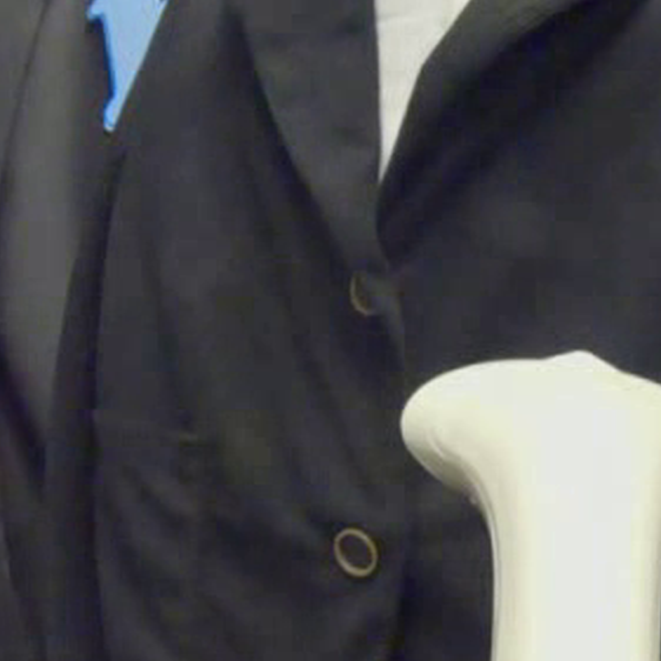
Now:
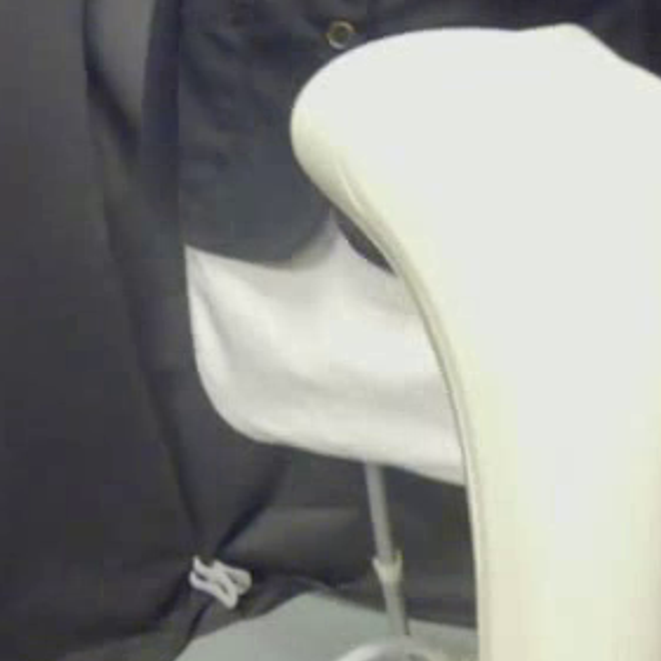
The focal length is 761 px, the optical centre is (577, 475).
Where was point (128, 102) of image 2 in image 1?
[35, 413]
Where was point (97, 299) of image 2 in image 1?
[0, 636]
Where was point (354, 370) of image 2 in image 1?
out of view
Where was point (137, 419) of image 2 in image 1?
out of view
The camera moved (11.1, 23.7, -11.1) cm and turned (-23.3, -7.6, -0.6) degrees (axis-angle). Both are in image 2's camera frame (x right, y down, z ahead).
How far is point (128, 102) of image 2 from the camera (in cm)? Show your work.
In image 1: (35, 413)
Lens distortion: too large to triangulate
Depth by eye ≈ 91.6 cm
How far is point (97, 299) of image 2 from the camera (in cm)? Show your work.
In image 1: (0, 636)
Lens distortion: too large to triangulate
Depth by eye ≈ 109.0 cm
